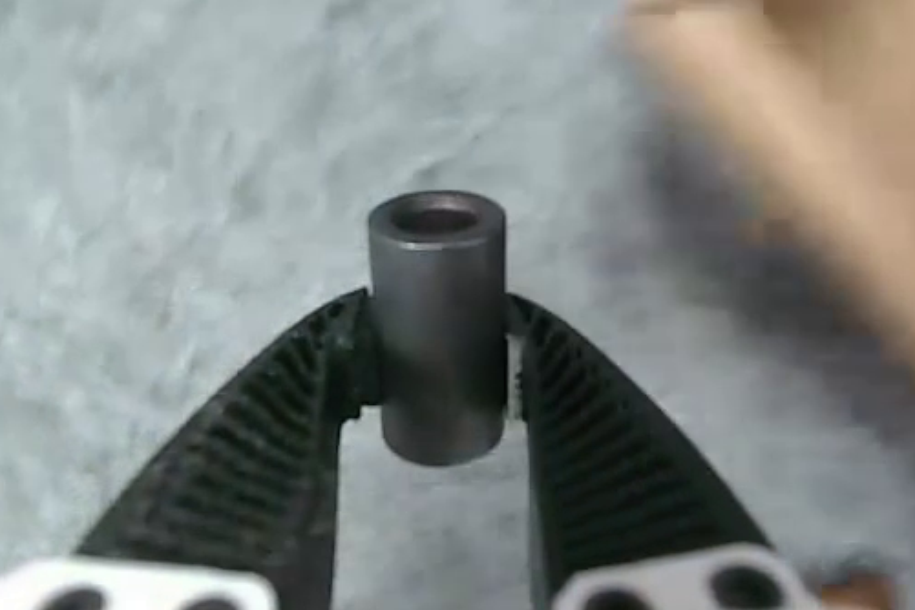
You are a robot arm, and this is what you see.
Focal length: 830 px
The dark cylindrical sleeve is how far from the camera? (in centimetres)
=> 11.6
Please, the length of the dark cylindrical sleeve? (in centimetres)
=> 4.2
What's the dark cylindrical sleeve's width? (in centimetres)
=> 2.0
